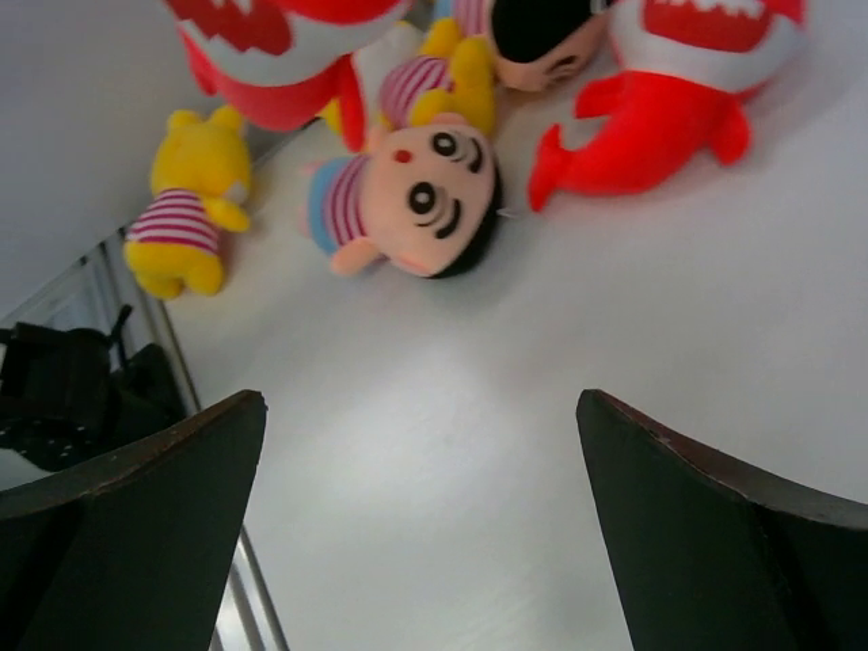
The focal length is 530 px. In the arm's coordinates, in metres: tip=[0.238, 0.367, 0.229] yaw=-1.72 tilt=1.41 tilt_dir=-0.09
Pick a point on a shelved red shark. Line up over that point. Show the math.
Shelved red shark: at (695, 57)
Where the gripper would land: (548, 529)
Offset right in the picture ≈ 0.139 m
Offset up in the picture ≈ 0.266 m
Picture right, in the arm's axes = (cos(yaw), sin(yaw)) = (cos(-1.72), sin(-1.72)) = (-0.149, -0.989)
Picture up, in the arm's axes = (-sin(yaw), cos(yaw)) = (0.989, -0.149)
Move = offset right × picture right + offset up × picture up = 0.139 × (-0.149, -0.989) + 0.266 × (0.989, -0.149) = (0.242, -0.177) m
Goal = tip + move = (0.238, 0.367) + (0.242, -0.177) = (0.480, 0.190) m
Length of the move = √(0.242² + (-0.177)²) = 0.300 m
Lined up before moving (within 0.02 m)? 0.300 ≥ 0.02, so no
